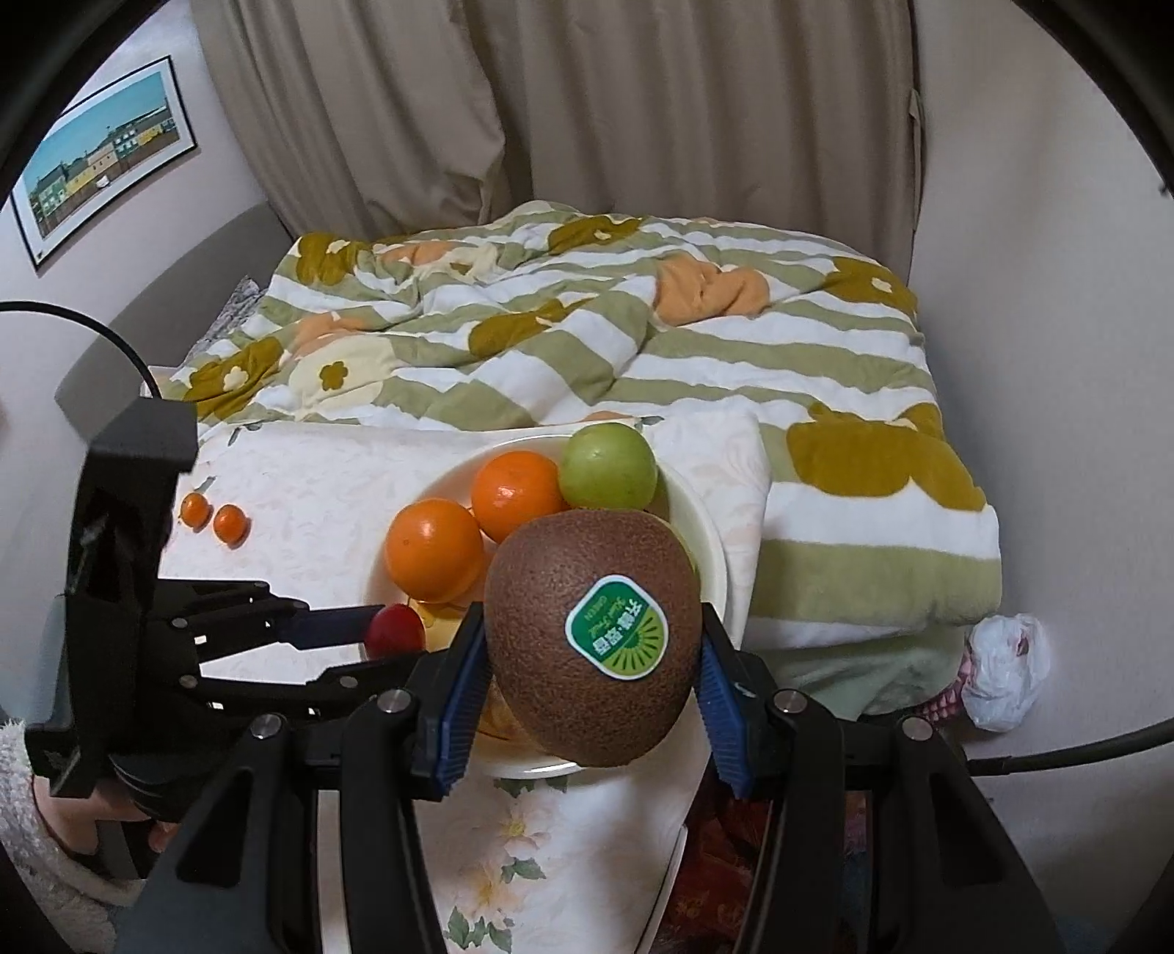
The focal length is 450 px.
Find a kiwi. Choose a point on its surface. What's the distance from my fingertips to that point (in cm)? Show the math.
Where the fingertips would meet: at (592, 625), depth ≈ 12.9 cm
Kiwi: at (595, 639), depth ≈ 8.6 cm
Forward = object depth - fingertip depth = 8.6 - 12.9 = -4.3 cm
Right of the fingertips ≈ 0.0 cm
Down from the fingertips ≈ -0.9 cm
Distance = sqrt(forward^2 + right^2 + down^2) = sqrt((-4.3)^2 + 0.0^2 + (-0.9)^2) = 4.4 cm
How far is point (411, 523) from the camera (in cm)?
22.9
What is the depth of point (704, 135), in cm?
86.9
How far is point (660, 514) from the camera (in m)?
0.254
